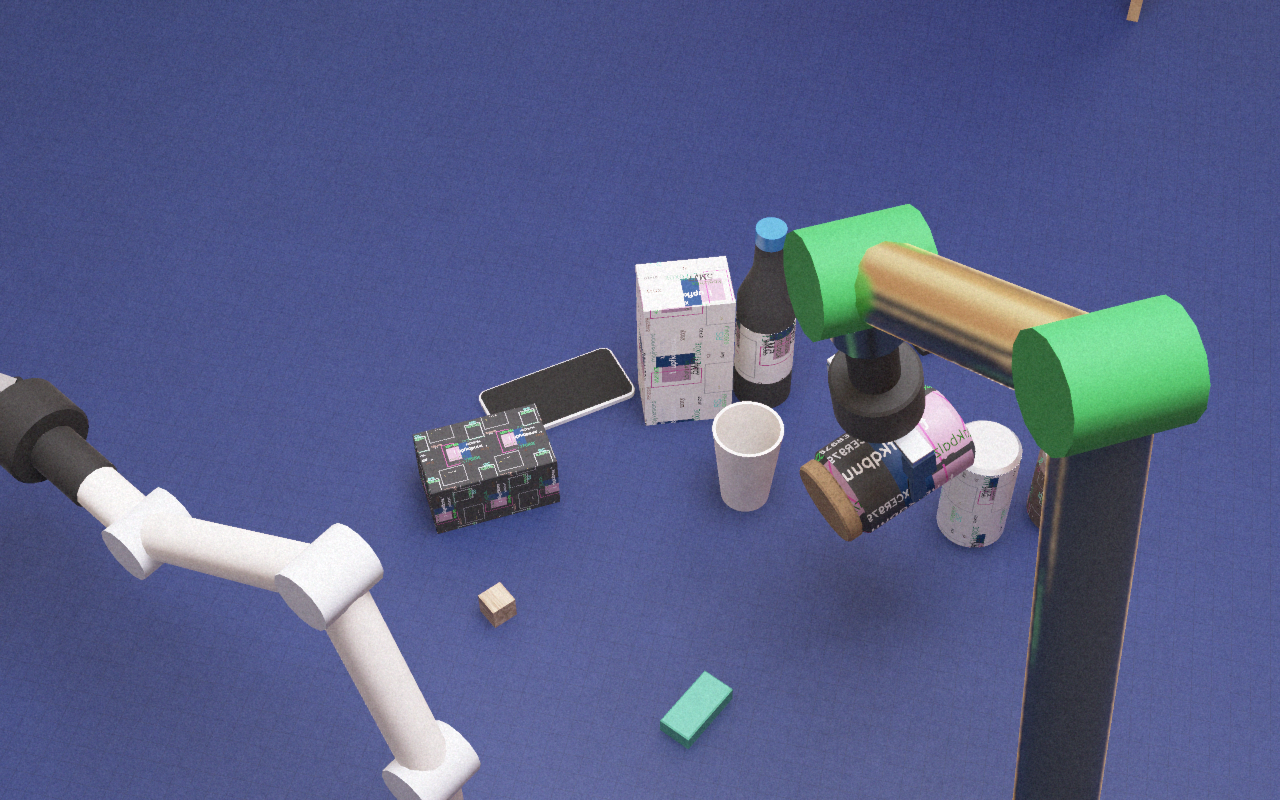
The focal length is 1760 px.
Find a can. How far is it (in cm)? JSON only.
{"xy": [981, 488], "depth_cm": 163.1}
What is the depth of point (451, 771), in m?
1.350
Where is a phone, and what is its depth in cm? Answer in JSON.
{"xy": [564, 389], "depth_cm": 183.4}
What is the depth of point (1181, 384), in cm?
101.8
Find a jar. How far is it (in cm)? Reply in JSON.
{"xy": [877, 474], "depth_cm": 146.2}
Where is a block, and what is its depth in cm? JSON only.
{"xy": [696, 709], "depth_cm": 157.5}
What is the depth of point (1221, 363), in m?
1.857
